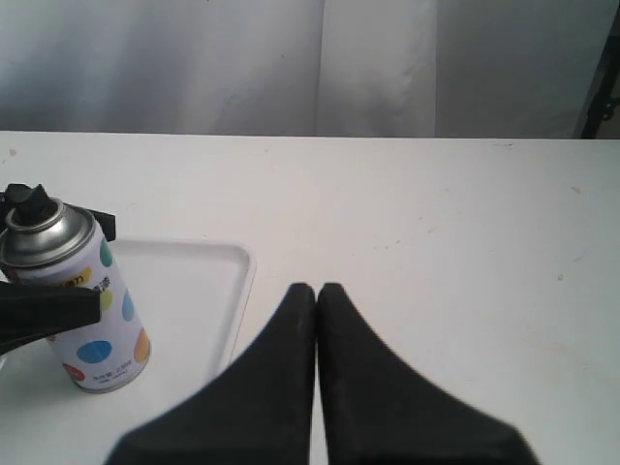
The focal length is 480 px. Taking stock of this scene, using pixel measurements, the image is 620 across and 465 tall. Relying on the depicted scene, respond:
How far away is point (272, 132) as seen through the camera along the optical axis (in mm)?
782

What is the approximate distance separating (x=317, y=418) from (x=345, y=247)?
0.183m

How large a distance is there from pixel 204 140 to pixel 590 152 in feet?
1.657

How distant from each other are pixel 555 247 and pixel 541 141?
0.709 ft

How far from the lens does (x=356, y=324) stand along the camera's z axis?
9.4 cm

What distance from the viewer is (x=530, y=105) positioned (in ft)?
2.597

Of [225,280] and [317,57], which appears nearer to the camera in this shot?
[225,280]

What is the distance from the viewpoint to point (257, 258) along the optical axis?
47.3cm

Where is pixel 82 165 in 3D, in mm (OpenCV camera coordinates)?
(-287, -60, 610)

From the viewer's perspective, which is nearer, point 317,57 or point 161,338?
point 161,338

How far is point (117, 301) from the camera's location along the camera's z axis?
1.079 feet

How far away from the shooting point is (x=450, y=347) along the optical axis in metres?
0.388

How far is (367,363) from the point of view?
3.08 inches

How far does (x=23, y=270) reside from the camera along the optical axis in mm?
281

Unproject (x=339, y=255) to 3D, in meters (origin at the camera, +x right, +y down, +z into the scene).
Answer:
(0.030, 0.043, 0.474)

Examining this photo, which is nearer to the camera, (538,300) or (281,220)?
(538,300)

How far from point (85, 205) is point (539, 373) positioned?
1.574ft
